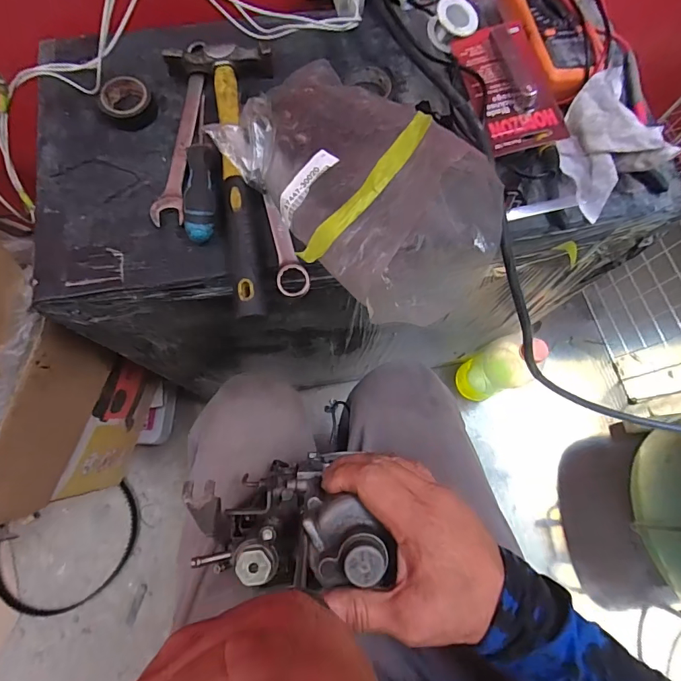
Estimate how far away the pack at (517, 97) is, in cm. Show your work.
Edge pixels: (482, 29), (533, 148)
Physical span across the line of sight ≈ 11.8 cm
Apparent span = √((533 - 482)² + (148 - 29)²) = 129 px
Focal length ≈ 420 px
Depth = focal length × physical span / apparent span = 420 × 11.8 / 129 = 38.4 cm
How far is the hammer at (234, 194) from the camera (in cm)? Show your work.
Edge pixels: (190, 44), (266, 314)
Physical span across the line of sight ≈ 25.2 cm
Apparent span = √((266 - 190)² + (314 - 44)²) = 280 px
Depth = focal length × physical span / apparent span = 420 × 25.2 / 280 = 37.8 cm
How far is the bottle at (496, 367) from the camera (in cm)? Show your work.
Edge pixels: (455, 384), (548, 348)
Physical span across the line of sight ≈ 19.5 cm
Apparent span = √((548 - 455)² + (384 - 348)²) = 100 px
Depth = focal length × physical span / apparent span = 420 × 19.5 / 100 = 81.9 cm
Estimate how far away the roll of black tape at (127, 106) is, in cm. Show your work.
Edge pixels: (98, 103), (156, 103)
Physical span across the line of sight ≈ 5.8 cm
Apparent span = 156 - 98 = 58 px
Depth = focal length × physical span / apparent span = 420 × 5.8 / 58 = 42.0 cm
